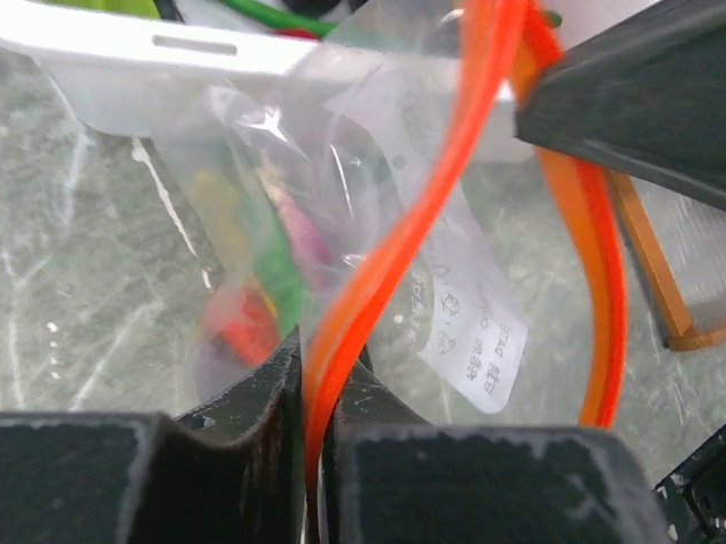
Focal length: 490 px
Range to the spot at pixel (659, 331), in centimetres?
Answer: 45.6
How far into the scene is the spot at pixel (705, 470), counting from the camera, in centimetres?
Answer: 42.2
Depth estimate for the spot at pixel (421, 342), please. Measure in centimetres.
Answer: 38.0
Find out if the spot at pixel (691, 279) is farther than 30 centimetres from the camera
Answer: yes
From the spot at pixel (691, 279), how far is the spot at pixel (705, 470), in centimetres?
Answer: 17.2
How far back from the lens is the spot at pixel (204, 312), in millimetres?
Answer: 334
